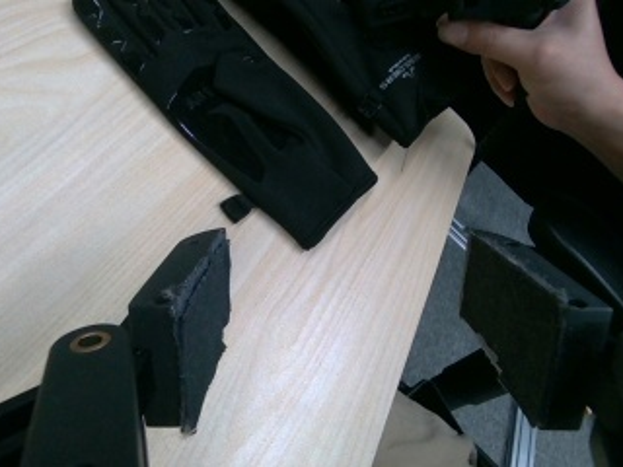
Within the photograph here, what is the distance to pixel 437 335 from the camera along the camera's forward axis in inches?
45.90

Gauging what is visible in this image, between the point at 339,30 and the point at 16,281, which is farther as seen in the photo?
the point at 339,30

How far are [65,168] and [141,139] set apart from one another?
4.1cm

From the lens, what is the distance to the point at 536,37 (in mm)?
263

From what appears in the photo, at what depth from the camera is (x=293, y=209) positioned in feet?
0.79

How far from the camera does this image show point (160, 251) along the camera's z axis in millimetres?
201

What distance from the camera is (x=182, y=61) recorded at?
24.0cm

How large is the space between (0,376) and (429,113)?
0.29 meters

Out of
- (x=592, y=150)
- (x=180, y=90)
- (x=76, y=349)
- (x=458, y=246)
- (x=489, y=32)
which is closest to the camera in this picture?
(x=76, y=349)

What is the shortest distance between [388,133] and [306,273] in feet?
0.43

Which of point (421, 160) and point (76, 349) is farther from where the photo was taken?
point (421, 160)

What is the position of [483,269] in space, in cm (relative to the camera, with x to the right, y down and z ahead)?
(3.7, 0.8, 9.1)

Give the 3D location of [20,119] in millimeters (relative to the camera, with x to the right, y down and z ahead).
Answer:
(-134, -52, 193)

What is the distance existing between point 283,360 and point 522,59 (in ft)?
0.78

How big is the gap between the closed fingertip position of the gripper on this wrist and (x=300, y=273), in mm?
125

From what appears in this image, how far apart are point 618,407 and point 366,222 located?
22.1 cm

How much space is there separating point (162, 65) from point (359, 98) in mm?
130

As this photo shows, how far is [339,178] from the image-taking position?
26.4cm

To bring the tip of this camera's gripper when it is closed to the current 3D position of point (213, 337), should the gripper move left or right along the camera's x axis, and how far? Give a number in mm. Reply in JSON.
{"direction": "left", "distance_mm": 29}

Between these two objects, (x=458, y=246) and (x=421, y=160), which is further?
(x=458, y=246)

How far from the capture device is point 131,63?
230mm

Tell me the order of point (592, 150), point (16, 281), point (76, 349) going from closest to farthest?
point (76, 349) < point (16, 281) < point (592, 150)

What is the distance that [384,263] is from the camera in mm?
274

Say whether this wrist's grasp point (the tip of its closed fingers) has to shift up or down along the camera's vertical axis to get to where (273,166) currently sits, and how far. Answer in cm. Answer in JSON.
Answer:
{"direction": "up", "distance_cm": 4.7}

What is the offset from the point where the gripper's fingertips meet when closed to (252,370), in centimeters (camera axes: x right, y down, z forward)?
(-3.7, 5.7, 8.6)

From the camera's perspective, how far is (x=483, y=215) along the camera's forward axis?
1.44 meters

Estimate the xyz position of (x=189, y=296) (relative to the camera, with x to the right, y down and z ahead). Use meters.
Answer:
(-0.021, 0.011, 0.073)
